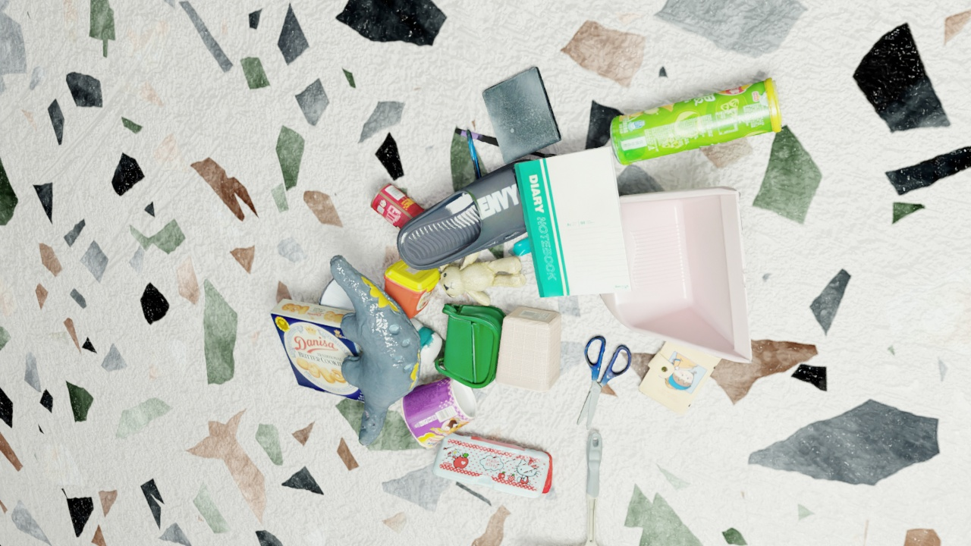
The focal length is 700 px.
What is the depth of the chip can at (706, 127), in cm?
94.7
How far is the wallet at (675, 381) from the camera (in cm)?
107.0
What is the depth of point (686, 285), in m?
0.881
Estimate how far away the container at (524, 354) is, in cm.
111.4
